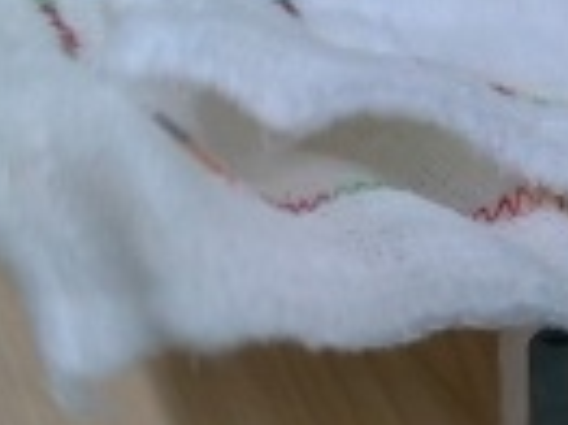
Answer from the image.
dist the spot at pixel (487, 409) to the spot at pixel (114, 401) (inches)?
2.1 in or so.
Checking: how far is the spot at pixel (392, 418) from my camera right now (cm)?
It's roughly 13.5 cm from the lens.
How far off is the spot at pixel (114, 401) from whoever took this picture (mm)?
It's roughly 140 mm from the lens.
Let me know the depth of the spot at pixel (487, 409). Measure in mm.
That's 132 mm.
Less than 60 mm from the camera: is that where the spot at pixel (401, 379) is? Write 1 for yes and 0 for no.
0
